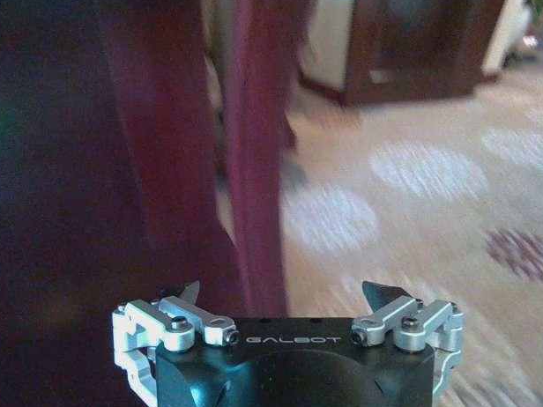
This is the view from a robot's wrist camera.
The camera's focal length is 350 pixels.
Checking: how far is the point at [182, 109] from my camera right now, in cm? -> Its depth is about 71.7 centimetres.
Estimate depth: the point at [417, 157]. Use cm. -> I'd say 144.9 centimetres.
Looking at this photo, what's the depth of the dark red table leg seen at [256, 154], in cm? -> 41.8 centimetres or so.
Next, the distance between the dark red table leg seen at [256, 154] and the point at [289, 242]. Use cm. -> I'd say 59.3 centimetres.
